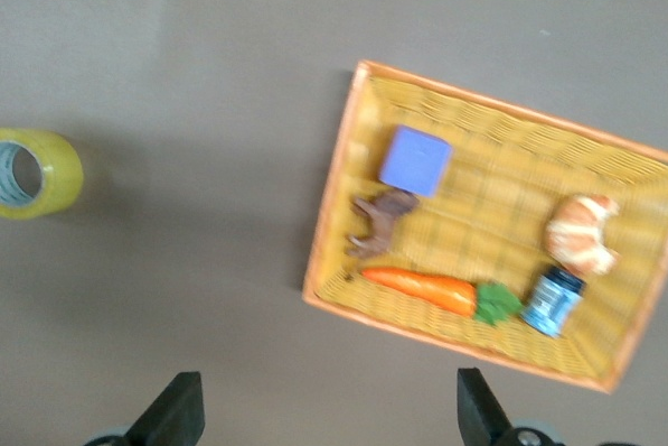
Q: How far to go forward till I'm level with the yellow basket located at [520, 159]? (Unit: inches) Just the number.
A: 14.7
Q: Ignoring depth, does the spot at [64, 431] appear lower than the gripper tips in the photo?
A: yes
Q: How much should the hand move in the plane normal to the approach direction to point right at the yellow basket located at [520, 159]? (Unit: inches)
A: right by 8.2, then up by 3.5
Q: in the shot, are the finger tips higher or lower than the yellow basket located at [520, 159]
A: lower
